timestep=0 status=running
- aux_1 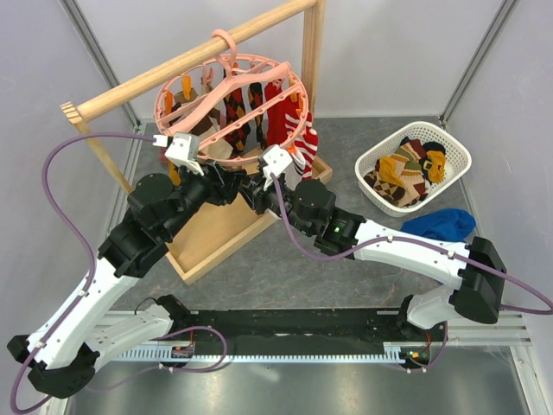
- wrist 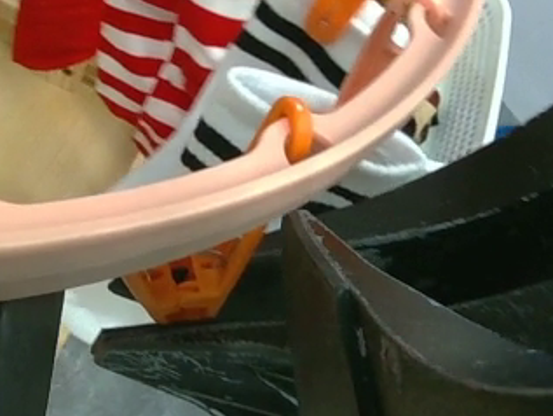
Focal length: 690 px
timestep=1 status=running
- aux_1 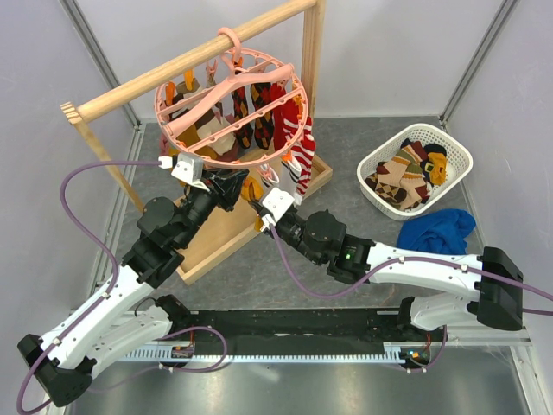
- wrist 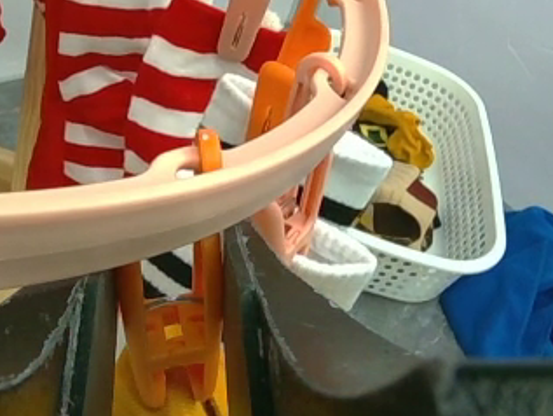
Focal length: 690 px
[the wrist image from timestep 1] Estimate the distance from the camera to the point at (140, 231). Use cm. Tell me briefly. Roughly 10 cm.
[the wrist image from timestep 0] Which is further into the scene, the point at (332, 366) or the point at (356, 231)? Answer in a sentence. I'd go with the point at (356, 231).
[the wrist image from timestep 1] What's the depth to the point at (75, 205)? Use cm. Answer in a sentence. The depth is 9 cm.
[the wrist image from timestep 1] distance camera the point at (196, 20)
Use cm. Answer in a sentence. It's about 26 cm away.
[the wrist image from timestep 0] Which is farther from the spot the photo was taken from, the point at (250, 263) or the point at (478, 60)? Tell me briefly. The point at (478, 60).
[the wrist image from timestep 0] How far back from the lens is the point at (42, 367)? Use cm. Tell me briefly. Looks like 12 cm.
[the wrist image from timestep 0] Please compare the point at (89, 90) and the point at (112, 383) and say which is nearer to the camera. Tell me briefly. The point at (112, 383), it seems.
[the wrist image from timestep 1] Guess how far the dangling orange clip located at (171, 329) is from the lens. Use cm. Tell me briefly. 14 cm.
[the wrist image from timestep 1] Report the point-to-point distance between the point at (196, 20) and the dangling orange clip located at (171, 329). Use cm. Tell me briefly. approx 15 cm
